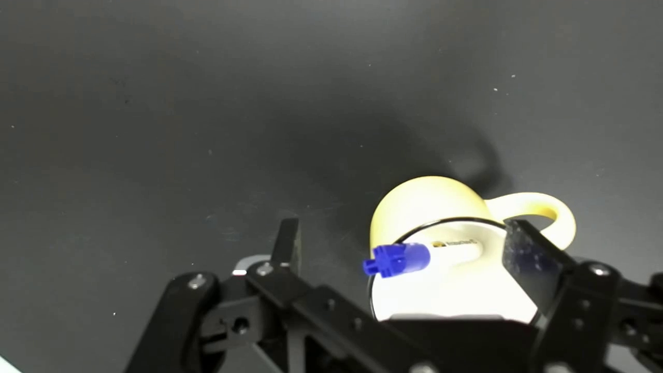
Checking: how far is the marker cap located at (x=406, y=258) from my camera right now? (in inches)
7.1 inches or so.
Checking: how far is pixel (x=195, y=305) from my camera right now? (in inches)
3.8 inches or so.
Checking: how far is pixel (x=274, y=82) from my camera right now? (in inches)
10.0 inches or so.
